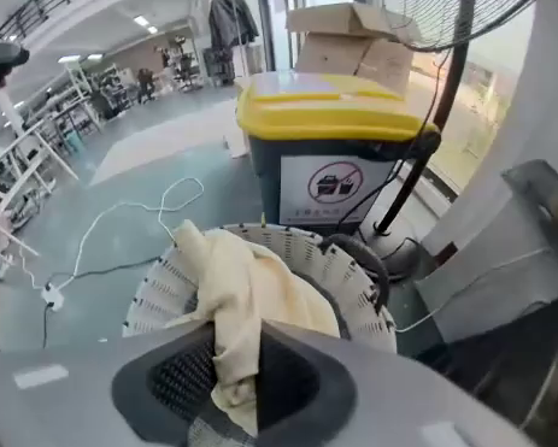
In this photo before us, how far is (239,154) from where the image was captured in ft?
3.868

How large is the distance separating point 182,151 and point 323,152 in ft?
4.442

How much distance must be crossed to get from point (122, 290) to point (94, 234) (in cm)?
52.7

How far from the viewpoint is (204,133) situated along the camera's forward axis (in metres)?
1.471

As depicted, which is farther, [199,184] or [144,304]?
[199,184]

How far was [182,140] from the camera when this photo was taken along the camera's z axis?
1.419m

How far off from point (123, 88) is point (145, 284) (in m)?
5.595

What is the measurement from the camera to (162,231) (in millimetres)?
775

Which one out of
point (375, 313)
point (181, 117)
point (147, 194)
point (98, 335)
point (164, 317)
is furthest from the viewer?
point (181, 117)

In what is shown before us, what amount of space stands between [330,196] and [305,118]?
194 mm

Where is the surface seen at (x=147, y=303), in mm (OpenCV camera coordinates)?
(-224, 142, 248)

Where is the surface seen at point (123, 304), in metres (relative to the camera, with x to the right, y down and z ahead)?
(-0.617, 0.336, 0.530)

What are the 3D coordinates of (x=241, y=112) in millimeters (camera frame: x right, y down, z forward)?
(-67, -227, 336)

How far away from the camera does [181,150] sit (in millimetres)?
1296

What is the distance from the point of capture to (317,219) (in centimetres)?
49.9

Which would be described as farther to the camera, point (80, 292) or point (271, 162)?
point (80, 292)

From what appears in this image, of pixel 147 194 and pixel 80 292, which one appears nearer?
pixel 80 292

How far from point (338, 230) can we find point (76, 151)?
404.2 centimetres

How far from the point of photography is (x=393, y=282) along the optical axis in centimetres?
67.2

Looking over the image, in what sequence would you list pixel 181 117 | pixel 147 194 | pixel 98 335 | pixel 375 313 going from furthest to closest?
pixel 181 117 → pixel 147 194 → pixel 98 335 → pixel 375 313

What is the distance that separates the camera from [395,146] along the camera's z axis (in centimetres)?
30.8

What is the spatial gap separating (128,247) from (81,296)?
353 mm

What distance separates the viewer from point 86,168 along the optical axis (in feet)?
4.388
